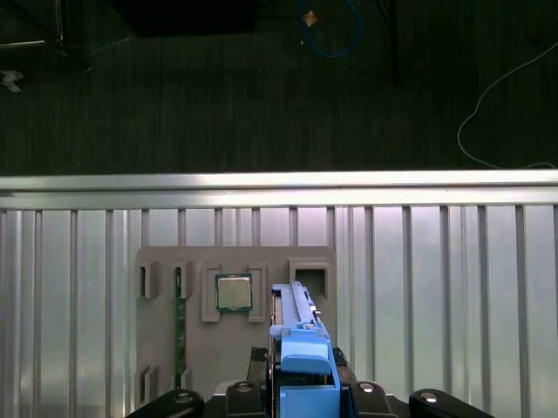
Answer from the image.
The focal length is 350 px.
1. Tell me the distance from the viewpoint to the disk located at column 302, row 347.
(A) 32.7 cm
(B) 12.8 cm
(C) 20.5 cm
(B) 12.8 cm
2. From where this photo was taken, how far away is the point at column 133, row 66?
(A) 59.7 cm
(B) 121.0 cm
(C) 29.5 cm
(B) 121.0 cm
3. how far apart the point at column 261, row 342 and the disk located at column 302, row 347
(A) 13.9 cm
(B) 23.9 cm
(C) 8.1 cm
(B) 23.9 cm
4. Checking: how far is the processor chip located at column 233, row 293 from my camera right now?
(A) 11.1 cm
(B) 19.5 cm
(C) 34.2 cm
(C) 34.2 cm
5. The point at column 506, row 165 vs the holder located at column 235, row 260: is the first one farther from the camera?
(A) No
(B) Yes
(B) Yes
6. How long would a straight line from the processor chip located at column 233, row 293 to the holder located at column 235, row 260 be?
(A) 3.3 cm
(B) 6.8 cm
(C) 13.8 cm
(A) 3.3 cm
